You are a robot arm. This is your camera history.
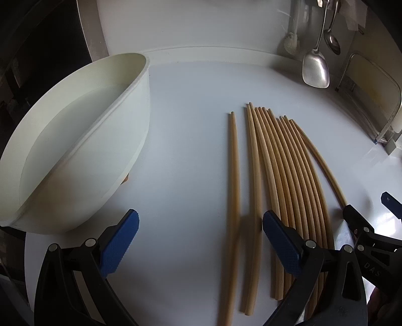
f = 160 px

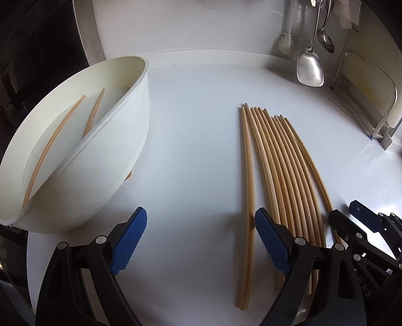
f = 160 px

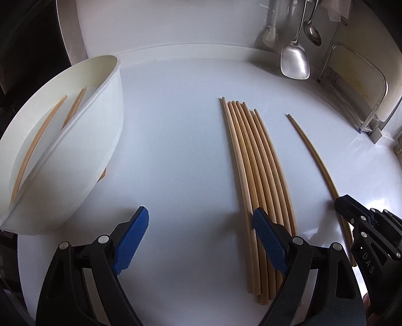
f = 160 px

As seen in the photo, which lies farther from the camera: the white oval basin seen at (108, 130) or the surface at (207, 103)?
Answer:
surface at (207, 103)
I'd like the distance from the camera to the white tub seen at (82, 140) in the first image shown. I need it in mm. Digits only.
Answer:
67
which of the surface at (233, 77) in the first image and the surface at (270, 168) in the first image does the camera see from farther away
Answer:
surface at (233, 77) in the first image
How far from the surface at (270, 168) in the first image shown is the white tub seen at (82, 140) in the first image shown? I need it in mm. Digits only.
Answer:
157
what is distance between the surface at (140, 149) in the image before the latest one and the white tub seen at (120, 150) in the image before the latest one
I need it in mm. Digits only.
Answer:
44
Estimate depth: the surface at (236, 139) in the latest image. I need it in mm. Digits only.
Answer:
165
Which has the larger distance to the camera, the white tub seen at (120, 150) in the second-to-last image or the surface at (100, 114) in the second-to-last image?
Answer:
surface at (100, 114) in the second-to-last image
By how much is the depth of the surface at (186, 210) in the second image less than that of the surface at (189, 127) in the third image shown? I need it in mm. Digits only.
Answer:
47
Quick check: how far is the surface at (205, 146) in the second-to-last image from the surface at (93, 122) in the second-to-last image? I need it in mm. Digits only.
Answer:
156
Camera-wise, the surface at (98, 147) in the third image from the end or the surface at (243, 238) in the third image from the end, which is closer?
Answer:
surface at (98, 147) in the third image from the end
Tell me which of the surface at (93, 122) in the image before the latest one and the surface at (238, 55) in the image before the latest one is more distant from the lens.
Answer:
surface at (238, 55) in the image before the latest one
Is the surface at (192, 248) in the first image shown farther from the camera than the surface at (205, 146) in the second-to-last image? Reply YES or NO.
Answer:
NO
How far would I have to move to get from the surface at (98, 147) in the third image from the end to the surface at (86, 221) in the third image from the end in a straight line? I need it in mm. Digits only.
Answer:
94
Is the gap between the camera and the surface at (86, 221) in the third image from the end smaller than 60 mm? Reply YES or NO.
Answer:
NO
